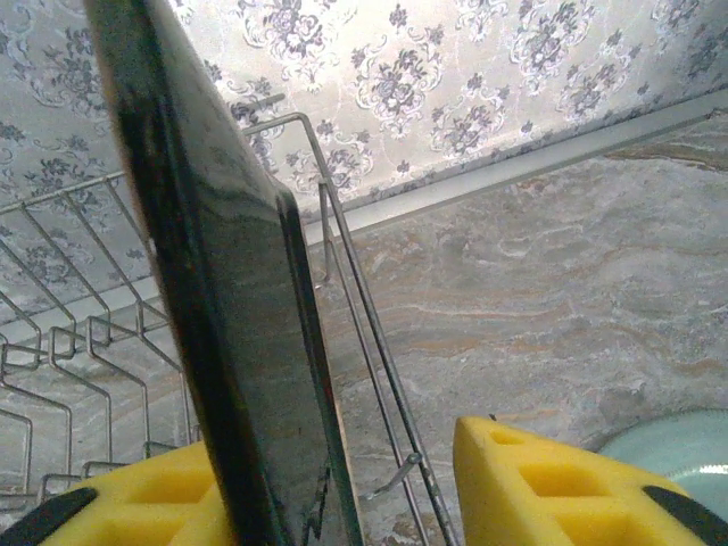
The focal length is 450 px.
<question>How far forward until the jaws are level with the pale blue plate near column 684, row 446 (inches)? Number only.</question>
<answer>4.6</answer>
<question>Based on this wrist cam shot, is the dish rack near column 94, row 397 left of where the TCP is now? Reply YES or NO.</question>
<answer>YES</answer>
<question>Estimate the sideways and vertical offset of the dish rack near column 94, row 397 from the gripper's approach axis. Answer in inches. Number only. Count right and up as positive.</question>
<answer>-7.7, -5.7</answer>
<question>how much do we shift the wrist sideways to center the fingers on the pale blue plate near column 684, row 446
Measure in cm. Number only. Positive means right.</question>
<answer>+18.3</answer>
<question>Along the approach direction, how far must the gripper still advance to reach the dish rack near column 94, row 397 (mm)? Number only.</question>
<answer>181</answer>
